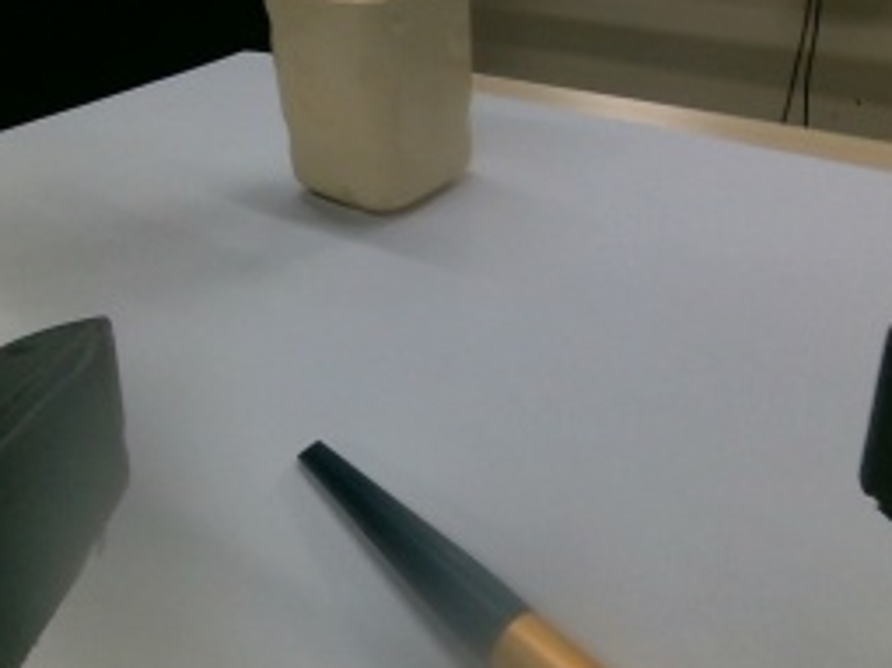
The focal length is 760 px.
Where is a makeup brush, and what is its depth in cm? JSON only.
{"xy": [540, 662], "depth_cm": 16.4}
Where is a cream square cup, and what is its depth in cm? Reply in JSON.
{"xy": [369, 19], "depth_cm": 33.4}
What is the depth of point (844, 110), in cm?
135.4
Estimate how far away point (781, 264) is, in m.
0.33
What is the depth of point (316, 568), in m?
0.21
